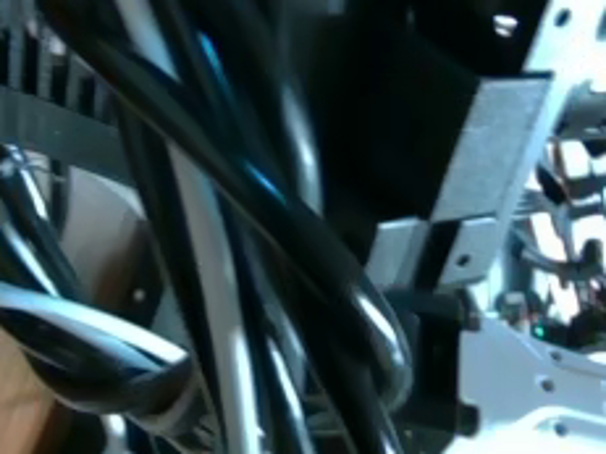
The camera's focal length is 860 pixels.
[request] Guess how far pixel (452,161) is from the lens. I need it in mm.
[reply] 134 millimetres
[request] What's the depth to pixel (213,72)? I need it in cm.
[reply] 9.6 centimetres
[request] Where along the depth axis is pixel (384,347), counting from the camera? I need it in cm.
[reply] 10.3 centimetres
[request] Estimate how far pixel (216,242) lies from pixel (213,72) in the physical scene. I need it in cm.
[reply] 2.0 centimetres
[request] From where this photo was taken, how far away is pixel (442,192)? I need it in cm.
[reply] 13.8 centimetres
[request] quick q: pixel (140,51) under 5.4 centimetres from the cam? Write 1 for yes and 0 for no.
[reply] 0
